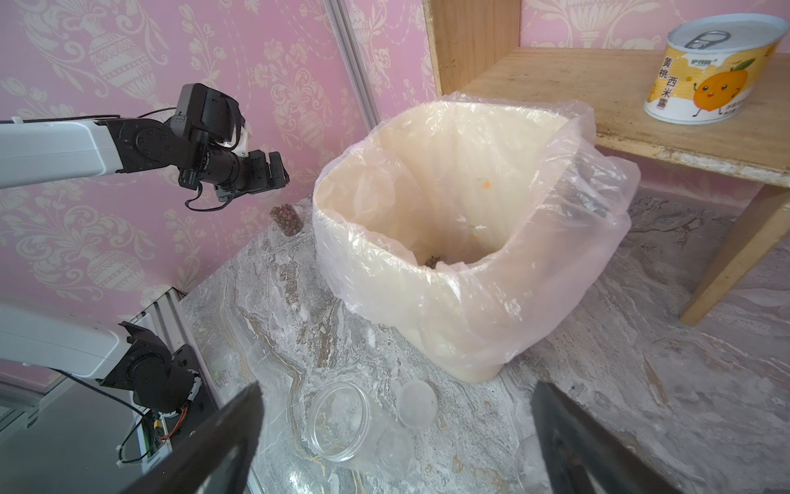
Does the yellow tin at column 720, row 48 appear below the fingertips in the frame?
No.
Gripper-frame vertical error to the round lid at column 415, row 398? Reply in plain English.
The gripper's vertical error to the round lid at column 415, row 398, expressed in its own frame, is 26.1 cm down.
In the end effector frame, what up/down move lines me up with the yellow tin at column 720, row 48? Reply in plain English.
About 12.0 cm up.
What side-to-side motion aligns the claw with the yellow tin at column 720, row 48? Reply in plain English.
Should be 27.2 cm to the right.
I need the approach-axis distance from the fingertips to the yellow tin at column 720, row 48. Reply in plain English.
About 21.6 cm along the axis.
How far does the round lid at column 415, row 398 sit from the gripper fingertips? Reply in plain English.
The fingertips are 32.3 cm from the round lid at column 415, row 398.
